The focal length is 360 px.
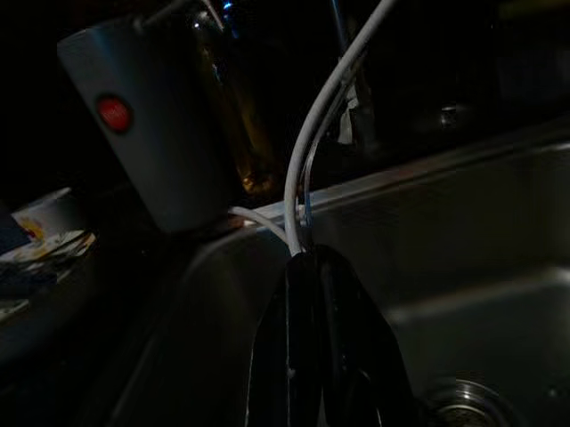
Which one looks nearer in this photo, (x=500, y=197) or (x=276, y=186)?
(x=500, y=197)

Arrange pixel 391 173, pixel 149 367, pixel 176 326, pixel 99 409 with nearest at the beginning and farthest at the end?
pixel 99 409
pixel 149 367
pixel 176 326
pixel 391 173

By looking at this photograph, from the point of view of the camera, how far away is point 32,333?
11.00 inches

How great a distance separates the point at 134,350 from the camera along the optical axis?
0.980ft

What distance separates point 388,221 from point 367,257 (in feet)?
0.177

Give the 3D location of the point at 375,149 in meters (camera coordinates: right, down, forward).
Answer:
(0.119, -0.073, 0.464)

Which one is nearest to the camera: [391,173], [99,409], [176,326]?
[99,409]

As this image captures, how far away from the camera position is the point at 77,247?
0.336 m

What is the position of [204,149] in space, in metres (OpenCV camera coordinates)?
(-0.097, -0.068, 0.435)

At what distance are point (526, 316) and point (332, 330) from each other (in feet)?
1.489

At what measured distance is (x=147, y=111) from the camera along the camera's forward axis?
391 mm

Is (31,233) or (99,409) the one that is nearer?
(99,409)

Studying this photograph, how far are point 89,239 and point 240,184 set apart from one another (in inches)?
7.94

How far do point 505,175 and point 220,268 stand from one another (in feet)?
1.140

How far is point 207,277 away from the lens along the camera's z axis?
0.426m

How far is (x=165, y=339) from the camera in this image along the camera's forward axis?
0.332 m

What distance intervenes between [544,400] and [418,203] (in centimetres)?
23.2

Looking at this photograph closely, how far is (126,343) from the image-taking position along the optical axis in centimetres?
29.9

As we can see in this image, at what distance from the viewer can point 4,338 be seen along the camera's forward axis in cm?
26.5

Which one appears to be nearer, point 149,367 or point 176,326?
point 149,367

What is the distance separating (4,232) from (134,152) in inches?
12.25

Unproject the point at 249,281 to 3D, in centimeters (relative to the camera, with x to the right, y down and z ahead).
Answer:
(-4.3, 9.6, 45.1)

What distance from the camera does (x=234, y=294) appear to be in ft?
1.457
